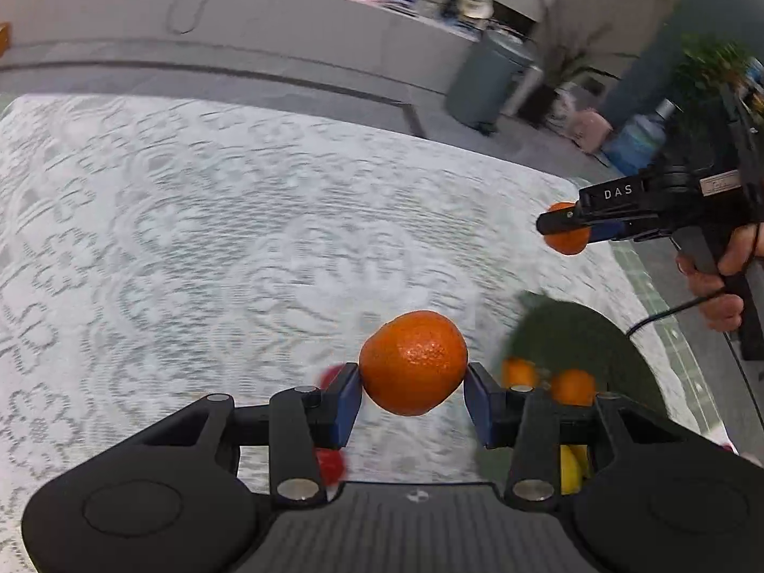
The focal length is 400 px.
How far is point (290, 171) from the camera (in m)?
0.400
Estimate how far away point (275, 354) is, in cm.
27.8
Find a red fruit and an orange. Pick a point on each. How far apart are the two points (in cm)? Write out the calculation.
Red fruit: at (333, 465), depth ≈ 22.4 cm
Orange: at (413, 361), depth ≈ 13.4 cm
Difference in the image plane ≈ 10.1 cm
Depth difference = 22.4 - 13.4 = 9.0 cm
Straight-line distance = √(difference in the image plane² + depth difference²) = √(10.1² + 9.0²) = 13.5 cm
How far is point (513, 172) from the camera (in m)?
0.612
